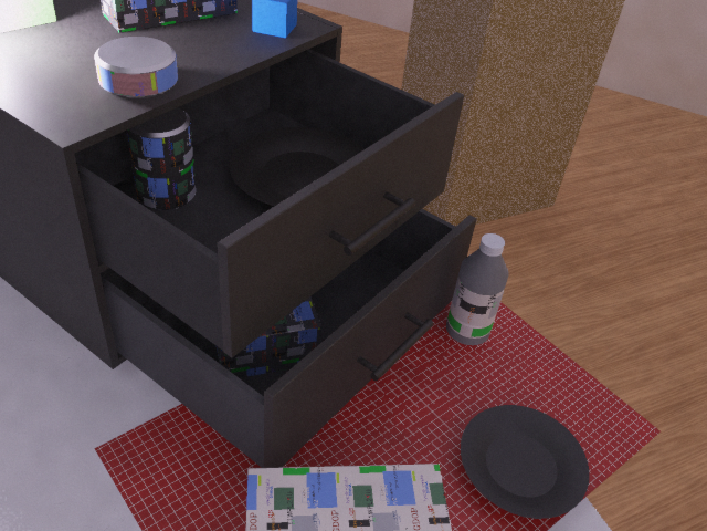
Compared with the can at (136, 66), the bottle at (478, 292) is farther from the lens by 17.8cm.
The distance from the can at (136, 66) to the plate at (525, 461) is 62.9cm.
Measured from the camera, the closer of the point at (470, 263) and the point at (209, 363) is the point at (209, 363).
